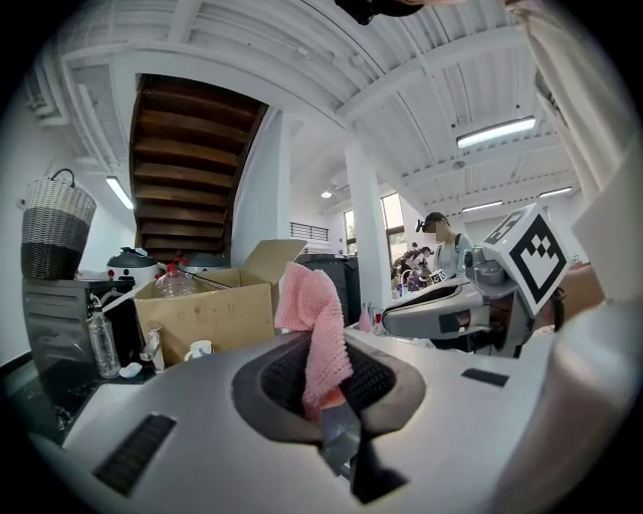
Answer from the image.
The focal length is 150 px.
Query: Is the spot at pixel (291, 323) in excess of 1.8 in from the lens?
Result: yes
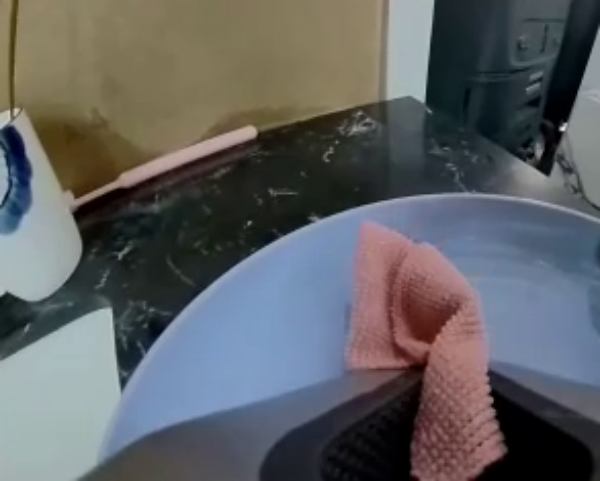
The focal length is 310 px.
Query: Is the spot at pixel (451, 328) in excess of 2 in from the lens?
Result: yes
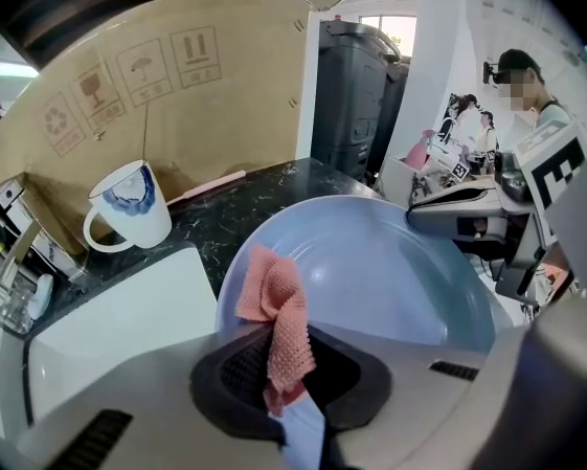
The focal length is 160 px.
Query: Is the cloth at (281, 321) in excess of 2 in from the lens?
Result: yes
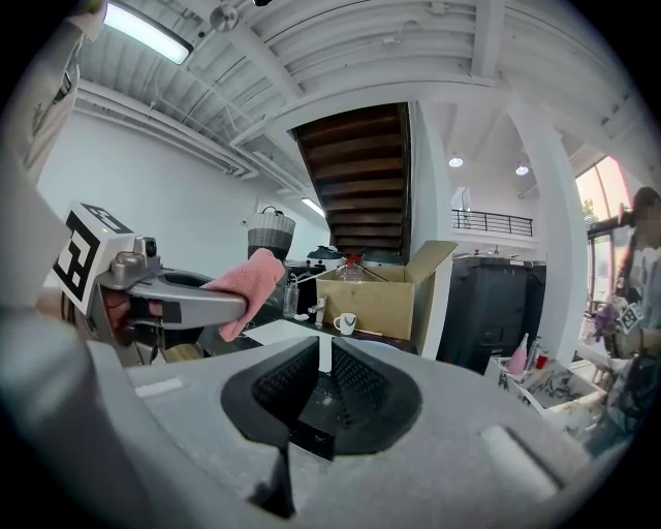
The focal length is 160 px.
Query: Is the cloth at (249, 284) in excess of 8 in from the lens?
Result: no
